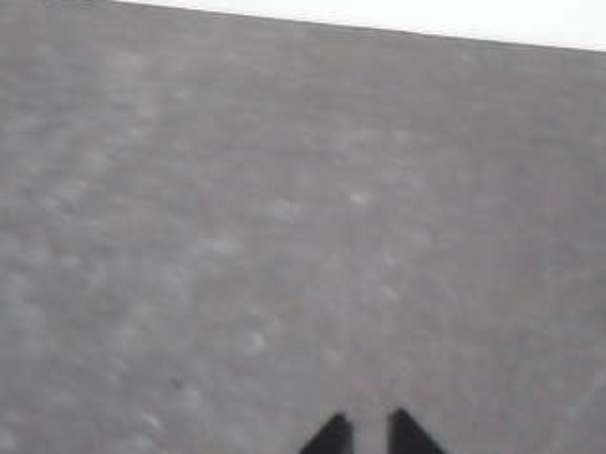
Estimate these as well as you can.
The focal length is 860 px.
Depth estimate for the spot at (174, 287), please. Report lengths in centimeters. 41.3 cm
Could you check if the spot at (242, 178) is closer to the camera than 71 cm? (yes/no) Yes
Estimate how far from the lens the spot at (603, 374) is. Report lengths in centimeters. 36.7 cm
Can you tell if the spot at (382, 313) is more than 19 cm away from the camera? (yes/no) Yes
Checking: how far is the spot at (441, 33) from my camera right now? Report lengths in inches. 27.7 in
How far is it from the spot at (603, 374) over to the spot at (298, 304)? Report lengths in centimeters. 14.1 cm
